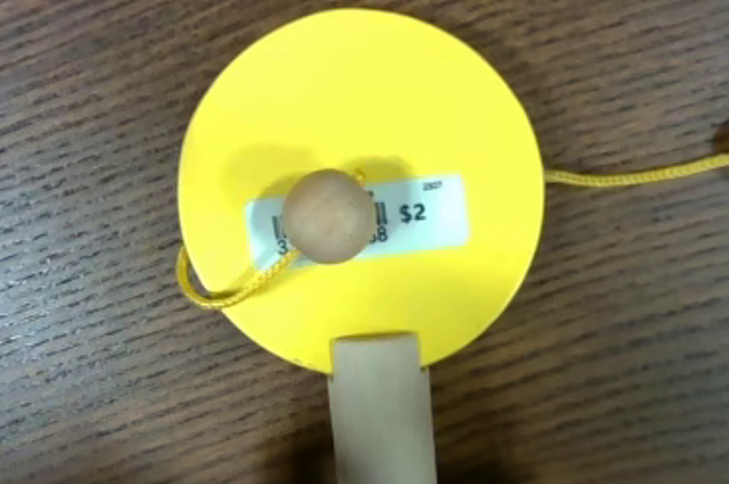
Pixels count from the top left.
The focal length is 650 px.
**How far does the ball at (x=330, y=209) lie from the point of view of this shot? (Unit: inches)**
The ball at (x=330, y=209) is at a depth of 3.1 inches.

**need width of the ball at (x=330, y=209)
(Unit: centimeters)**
For the ball at (x=330, y=209), the width is 1.1 centimeters.

